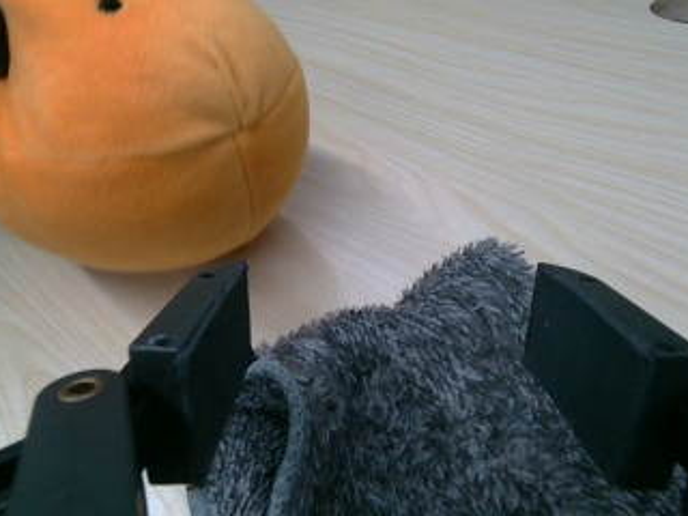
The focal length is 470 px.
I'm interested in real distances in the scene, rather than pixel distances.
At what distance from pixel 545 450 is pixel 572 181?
0.147 meters

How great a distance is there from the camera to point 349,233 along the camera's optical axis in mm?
218

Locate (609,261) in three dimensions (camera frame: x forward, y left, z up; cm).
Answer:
(19.1, -10.9, -0.1)

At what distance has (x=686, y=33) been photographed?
12.16 inches

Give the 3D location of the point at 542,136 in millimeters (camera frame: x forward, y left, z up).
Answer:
(251, -107, 66)

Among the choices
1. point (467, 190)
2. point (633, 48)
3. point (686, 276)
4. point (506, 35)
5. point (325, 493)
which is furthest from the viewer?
point (506, 35)

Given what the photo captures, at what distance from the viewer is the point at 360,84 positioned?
0.309m

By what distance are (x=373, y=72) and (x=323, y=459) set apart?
27.2 centimetres

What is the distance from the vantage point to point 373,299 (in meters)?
0.192

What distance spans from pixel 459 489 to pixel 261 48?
5.97 inches

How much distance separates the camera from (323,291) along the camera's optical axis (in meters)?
0.197

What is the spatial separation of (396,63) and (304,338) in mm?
249

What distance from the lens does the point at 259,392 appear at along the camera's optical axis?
0.114 m

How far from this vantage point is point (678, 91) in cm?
26.5

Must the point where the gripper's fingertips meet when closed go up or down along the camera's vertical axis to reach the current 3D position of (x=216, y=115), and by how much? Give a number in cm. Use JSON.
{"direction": "up", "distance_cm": 5.3}

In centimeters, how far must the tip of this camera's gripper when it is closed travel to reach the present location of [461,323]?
3.7

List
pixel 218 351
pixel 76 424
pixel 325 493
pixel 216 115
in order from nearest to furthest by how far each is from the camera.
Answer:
pixel 76 424
pixel 218 351
pixel 325 493
pixel 216 115

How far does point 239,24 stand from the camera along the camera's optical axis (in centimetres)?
15.9

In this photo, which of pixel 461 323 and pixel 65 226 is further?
pixel 65 226

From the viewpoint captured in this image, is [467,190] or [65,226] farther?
[467,190]

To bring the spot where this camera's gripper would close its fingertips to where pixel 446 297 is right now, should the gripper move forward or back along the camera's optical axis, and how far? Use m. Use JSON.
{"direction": "forward", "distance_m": 0.033}

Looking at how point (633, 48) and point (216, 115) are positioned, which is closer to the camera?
point (216, 115)

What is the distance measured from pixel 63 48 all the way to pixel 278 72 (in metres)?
0.068

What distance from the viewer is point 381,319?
0.141 m

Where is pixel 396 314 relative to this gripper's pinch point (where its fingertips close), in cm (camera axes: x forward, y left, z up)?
(2.8, -0.7, -1.1)

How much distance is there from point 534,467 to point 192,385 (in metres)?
0.093

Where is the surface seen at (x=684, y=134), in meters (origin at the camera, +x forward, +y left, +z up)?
(0.240, -0.176, 0.064)
